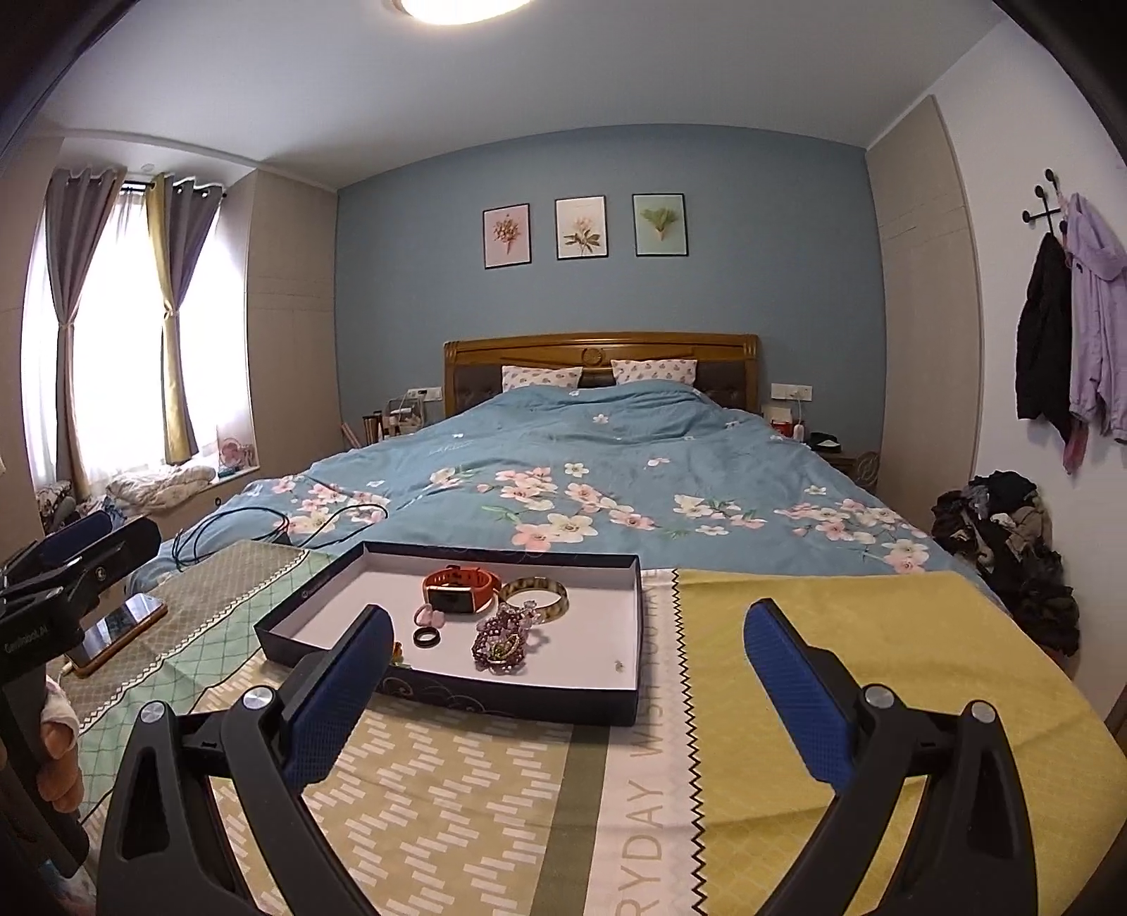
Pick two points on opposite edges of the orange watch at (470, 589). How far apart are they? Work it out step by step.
Real size ≈ 6.9 cm
Edges: (422, 589), (499, 589)
Size in pixels = 499 - 422 = 77 px
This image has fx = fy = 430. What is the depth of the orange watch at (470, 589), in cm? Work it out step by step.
Distance = focal length × real size / size in pixels = 430 × 6.9 / 77 = 38.5 cm
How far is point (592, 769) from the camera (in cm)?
20.5
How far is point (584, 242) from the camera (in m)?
2.206
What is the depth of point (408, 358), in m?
2.621
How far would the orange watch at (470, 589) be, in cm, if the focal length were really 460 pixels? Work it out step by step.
Distance = focal length × real size / size in pixels = 460 × 6.9 / 77 = 41.2 cm
